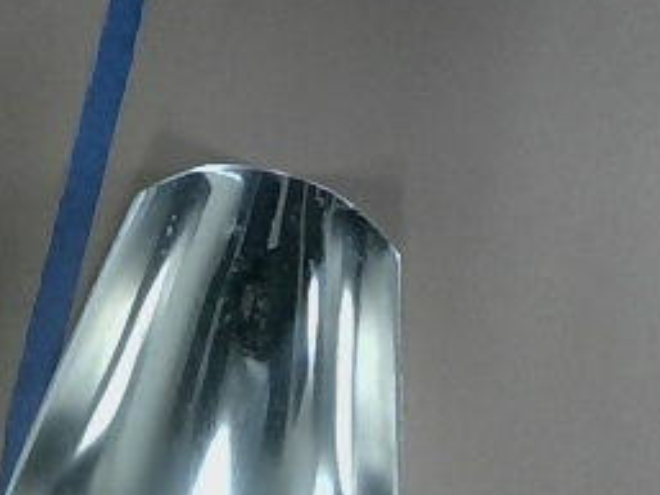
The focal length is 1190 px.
Taking depth into account, the point at [548, 14] and the point at [8, 157] are 153 mm apart.
The distance between the lens and the point at [548, 14] is 327 mm.
The point at [579, 116] sits 331 mm from the camera.
Looking through the camera, the point at [24, 309] is about 321 mm away.
